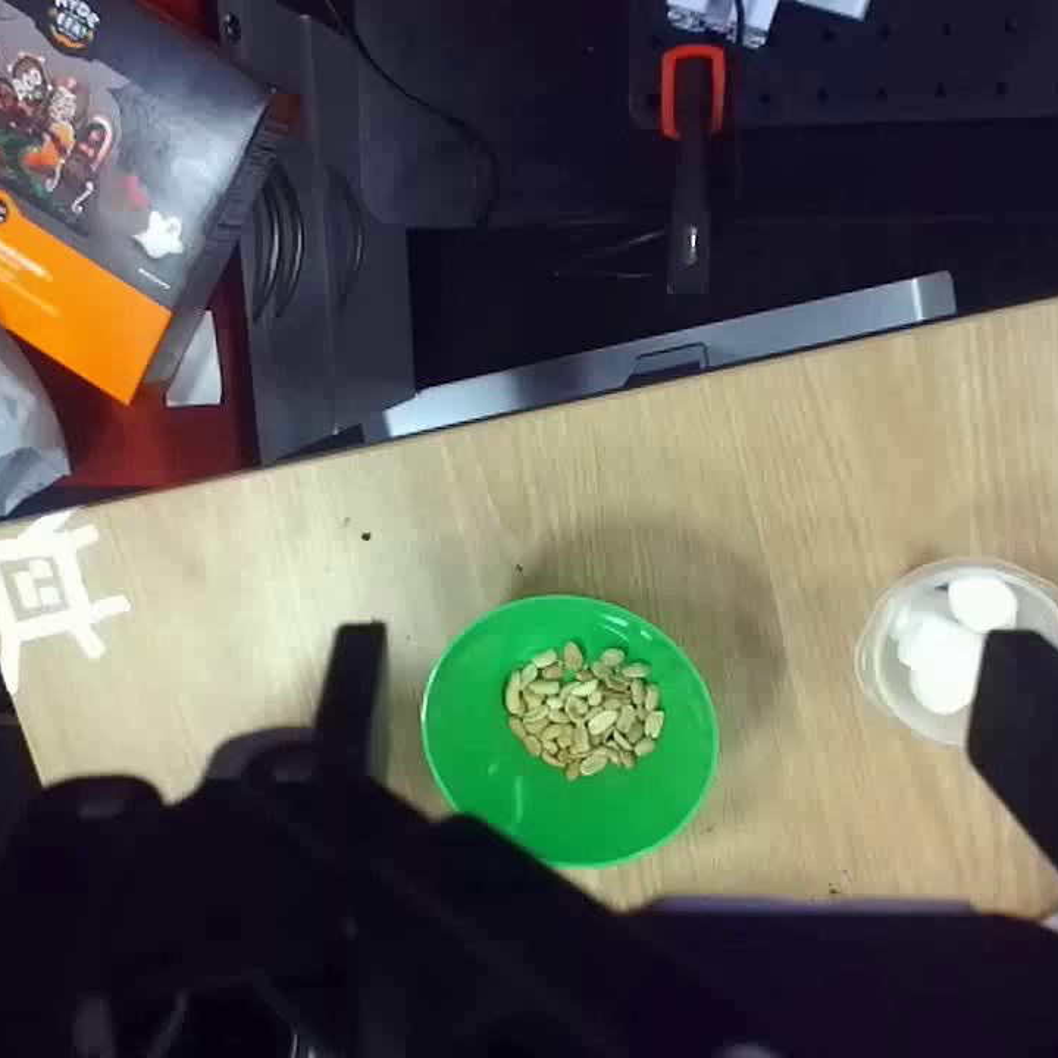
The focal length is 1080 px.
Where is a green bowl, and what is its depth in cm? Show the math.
Location: (595, 820)
Opposite edges: (445, 652), (699, 802)
Apparent size = sqrt((699 - 445)^2 + (802 - 652)^2) = 295 px
Real size ≈ 16.0 cm
Depth = focal length * real size / apparent size = 1080 * 16.0 / 295 = 58.6 cm
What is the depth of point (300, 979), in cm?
11.3
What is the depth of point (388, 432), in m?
1.34
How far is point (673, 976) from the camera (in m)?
0.08
